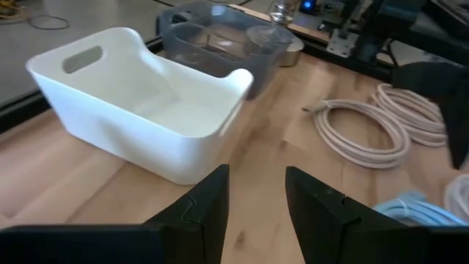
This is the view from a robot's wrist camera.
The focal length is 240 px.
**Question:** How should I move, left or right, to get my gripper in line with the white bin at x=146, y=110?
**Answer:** left

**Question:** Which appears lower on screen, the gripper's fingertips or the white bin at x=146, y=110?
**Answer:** the gripper's fingertips

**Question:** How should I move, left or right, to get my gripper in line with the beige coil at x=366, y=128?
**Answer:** right

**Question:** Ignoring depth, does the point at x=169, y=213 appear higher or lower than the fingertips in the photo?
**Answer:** lower

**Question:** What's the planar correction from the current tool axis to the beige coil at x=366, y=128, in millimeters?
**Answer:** right by 202 millimeters / down by 68 millimeters

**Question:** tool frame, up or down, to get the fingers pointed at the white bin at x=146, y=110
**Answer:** down

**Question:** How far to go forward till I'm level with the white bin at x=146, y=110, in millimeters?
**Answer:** 223 millimeters

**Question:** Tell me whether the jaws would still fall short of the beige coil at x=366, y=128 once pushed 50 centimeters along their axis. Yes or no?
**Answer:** no

